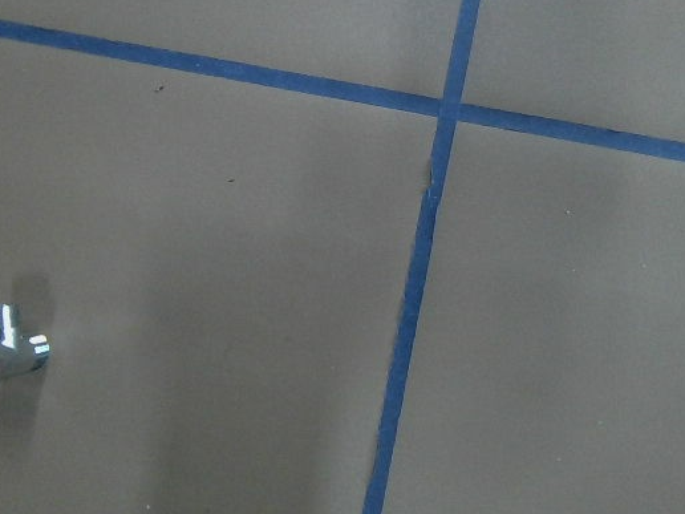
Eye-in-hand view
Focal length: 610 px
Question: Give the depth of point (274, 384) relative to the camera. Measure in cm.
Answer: 33.7

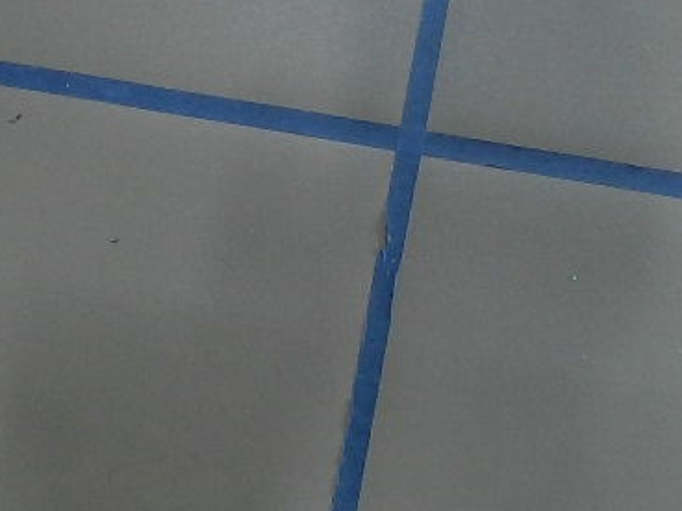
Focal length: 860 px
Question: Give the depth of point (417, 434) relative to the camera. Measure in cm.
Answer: 33.5

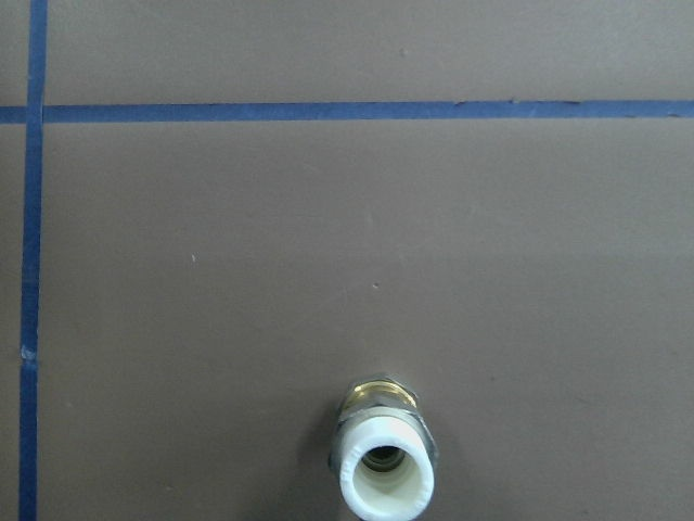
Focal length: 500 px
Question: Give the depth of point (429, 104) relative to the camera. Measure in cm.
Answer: 28.0

